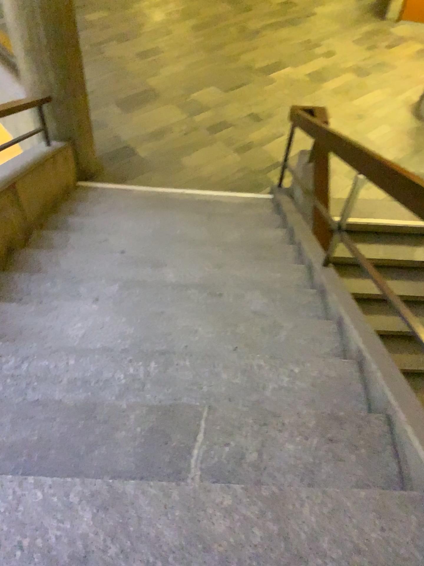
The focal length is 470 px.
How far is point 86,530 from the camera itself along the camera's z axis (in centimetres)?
133

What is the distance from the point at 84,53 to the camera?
3.86m

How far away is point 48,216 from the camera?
3.62 metres

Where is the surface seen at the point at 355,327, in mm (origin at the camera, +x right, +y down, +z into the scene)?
(702, 243, 2275)

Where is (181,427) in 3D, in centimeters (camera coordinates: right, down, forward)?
(-11, 55, 171)

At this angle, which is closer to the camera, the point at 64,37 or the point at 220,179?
the point at 64,37

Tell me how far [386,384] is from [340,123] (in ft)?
11.1

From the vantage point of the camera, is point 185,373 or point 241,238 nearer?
point 185,373

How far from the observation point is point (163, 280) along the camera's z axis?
280 cm

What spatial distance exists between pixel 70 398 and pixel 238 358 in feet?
2.49

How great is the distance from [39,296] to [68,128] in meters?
2.20

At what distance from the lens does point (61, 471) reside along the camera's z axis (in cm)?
157

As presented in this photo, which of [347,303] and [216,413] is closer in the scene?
[216,413]

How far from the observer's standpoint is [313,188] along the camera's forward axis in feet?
12.9

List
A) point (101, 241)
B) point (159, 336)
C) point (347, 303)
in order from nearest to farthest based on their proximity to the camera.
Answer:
point (159, 336)
point (347, 303)
point (101, 241)

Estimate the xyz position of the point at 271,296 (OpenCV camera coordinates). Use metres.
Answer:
(0.35, 0.11, 2.73)

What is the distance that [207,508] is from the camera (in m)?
1.39

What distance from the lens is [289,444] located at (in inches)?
66.3

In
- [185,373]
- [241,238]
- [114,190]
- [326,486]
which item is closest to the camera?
[326,486]

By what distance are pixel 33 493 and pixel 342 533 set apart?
92 cm

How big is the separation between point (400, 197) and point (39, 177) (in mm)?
2524

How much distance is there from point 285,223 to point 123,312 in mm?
1923

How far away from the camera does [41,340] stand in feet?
7.04
